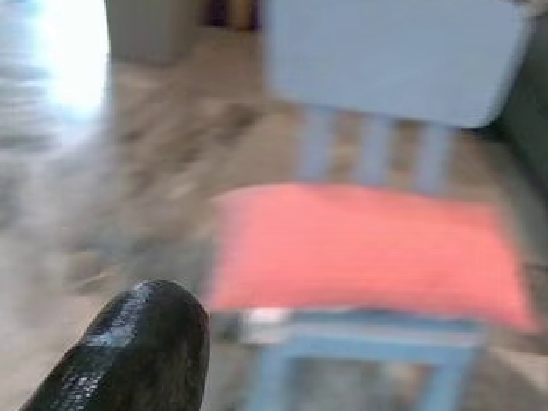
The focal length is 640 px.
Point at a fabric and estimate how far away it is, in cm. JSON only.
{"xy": [301, 245], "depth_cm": 83.4}
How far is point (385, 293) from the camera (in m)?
0.819
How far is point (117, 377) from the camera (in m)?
0.072
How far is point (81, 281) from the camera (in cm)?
119.0
